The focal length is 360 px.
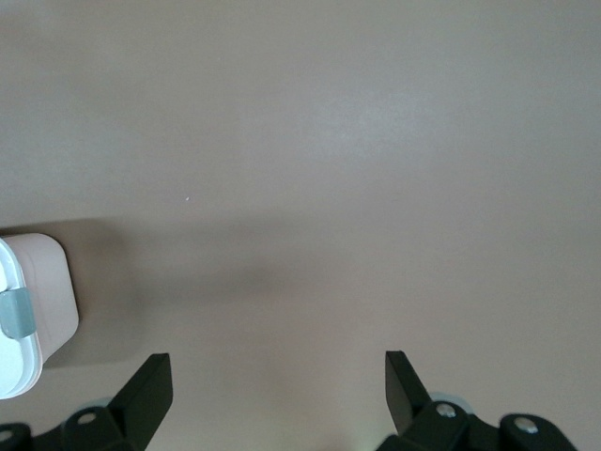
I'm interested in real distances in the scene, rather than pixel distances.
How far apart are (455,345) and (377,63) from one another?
49.7 cm

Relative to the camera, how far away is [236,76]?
0.568 meters

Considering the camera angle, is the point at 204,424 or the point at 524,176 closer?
the point at 524,176

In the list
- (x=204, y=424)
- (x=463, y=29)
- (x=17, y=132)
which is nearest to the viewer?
(x=463, y=29)

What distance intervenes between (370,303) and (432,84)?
0.371m

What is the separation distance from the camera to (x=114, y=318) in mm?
643

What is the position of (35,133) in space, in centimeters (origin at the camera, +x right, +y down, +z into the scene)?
(-43.7, -15.2, 58.8)

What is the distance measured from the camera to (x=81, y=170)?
1.960 ft

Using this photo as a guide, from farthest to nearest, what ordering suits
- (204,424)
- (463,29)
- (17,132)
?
(204,424) > (17,132) > (463,29)

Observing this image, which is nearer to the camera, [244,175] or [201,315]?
[244,175]

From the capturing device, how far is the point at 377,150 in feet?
1.920

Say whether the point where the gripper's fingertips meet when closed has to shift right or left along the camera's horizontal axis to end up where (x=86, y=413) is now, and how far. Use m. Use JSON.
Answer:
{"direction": "left", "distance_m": 0.051}

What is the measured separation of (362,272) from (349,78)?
315 mm

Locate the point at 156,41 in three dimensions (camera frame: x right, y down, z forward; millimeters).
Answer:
(-227, -288, 560)

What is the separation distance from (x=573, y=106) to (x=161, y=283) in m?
0.735

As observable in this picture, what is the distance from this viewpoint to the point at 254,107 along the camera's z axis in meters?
0.576

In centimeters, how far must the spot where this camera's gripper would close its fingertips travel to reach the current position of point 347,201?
45.6

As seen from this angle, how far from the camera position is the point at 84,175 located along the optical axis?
23.58 inches

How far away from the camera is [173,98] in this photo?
0.575 meters

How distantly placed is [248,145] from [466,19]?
386 mm

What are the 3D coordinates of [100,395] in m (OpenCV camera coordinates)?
(-0.377, 0.313, 0.670)

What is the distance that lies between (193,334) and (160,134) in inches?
13.74

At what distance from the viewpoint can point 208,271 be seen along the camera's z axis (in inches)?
24.60

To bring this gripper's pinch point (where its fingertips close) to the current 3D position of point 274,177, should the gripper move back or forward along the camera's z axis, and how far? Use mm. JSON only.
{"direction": "forward", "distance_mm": 431}

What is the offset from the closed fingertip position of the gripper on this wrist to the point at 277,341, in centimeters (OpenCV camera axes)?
(-3.4, 14.4, 48.2)

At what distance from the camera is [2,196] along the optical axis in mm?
607

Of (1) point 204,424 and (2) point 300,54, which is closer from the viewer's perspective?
(2) point 300,54
